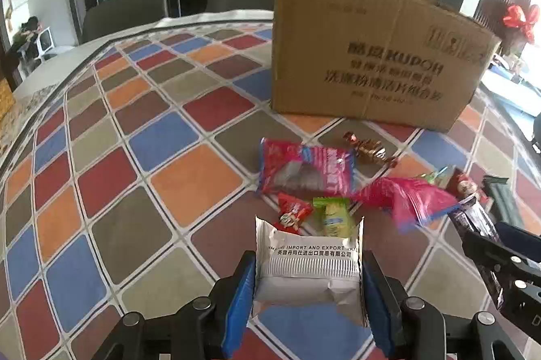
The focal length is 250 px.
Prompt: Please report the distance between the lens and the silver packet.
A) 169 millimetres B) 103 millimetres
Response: B) 103 millimetres

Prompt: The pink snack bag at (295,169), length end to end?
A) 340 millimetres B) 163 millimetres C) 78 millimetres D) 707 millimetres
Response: C) 78 millimetres

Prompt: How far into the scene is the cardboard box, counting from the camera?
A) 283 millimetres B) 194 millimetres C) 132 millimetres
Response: B) 194 millimetres

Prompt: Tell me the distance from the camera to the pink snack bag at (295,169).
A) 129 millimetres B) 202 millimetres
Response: B) 202 millimetres

